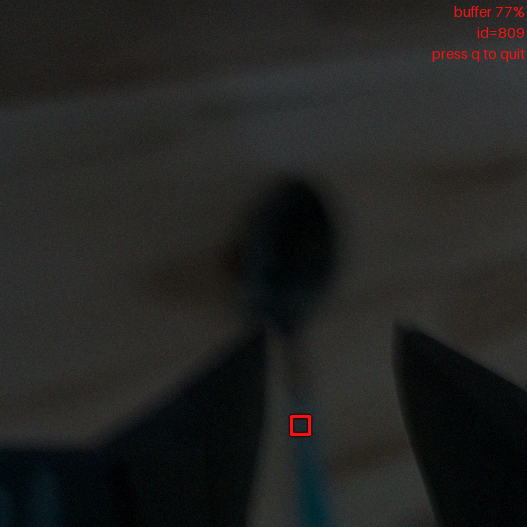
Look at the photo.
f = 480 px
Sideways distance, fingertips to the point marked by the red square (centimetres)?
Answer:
0.8 to the left
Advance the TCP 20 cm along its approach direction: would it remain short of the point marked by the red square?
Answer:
no
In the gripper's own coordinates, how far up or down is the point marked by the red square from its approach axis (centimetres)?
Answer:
7.8 down
